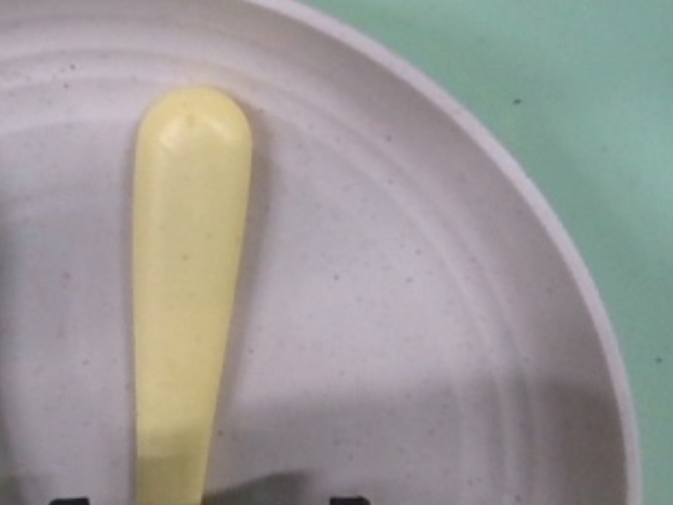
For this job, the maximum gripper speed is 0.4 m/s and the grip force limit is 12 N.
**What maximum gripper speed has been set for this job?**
0.4 m/s

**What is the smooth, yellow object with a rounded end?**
It appears to be the handle of a utensil, although its other end is out of view.

**From this vantage point, how far off is the spot at pixel (542, 274)? (Unit: centimetres) Round it. Answer in JSON.**
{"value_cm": 15}

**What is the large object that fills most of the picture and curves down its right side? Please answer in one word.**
Plate

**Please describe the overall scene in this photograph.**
The photograph is a close view from above of a pale, speckled round dish with a raised rim, resting on a green surface. A smooth yellow handle with a rounded end lies on the dish towards the left, and a shadow falls across the lower part of the scene.

